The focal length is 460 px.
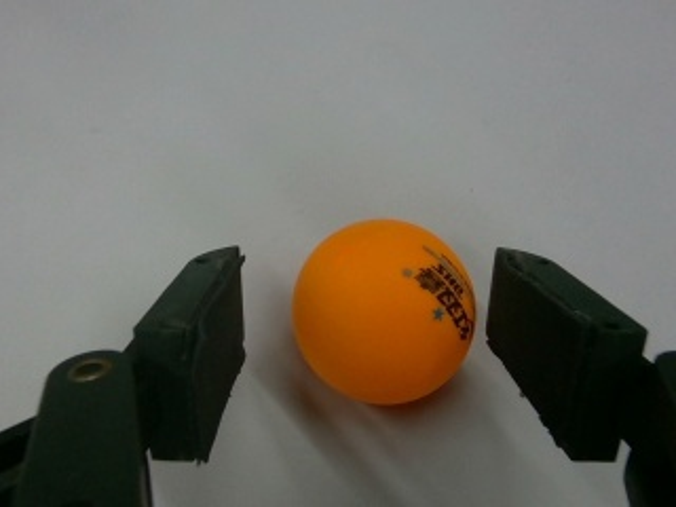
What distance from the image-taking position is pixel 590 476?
0.109 meters

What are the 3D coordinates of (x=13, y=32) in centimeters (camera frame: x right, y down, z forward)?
(-11.2, -7.7, 15.5)

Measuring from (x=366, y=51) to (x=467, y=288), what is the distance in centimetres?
11.3

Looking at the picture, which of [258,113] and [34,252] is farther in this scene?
[258,113]

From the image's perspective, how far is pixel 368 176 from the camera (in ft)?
0.467

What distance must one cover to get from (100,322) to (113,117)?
68 mm

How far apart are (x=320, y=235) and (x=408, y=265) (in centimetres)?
4.9

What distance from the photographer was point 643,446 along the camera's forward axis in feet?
0.211

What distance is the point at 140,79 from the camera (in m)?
0.151

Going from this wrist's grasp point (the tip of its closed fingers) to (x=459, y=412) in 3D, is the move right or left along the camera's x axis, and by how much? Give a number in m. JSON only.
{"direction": "right", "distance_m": 0.023}

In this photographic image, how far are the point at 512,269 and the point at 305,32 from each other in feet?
0.414

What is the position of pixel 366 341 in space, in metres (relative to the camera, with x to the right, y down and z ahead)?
(0.005, 0.016, 0.085)

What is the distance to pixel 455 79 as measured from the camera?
16.6 centimetres

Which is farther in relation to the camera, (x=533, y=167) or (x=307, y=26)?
(x=307, y=26)

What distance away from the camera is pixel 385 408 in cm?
11.1

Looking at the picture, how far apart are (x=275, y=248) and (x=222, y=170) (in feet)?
0.102

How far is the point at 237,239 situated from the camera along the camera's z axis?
0.128 metres

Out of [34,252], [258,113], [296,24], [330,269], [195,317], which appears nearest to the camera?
[195,317]

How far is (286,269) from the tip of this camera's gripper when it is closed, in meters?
0.025

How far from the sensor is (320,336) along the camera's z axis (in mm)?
92

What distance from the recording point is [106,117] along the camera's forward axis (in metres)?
0.143

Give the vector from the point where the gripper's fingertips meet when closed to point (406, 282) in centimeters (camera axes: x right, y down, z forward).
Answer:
(0.6, -0.3, -2.8)

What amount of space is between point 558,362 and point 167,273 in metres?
0.094

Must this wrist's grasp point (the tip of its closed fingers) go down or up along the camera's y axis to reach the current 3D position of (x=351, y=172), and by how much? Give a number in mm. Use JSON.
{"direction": "up", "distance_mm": 34}

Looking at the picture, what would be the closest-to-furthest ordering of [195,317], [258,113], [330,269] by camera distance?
[195,317] < [330,269] < [258,113]

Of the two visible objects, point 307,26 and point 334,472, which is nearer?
point 334,472

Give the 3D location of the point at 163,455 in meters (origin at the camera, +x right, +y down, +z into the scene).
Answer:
(-0.026, 0.030, 0.067)
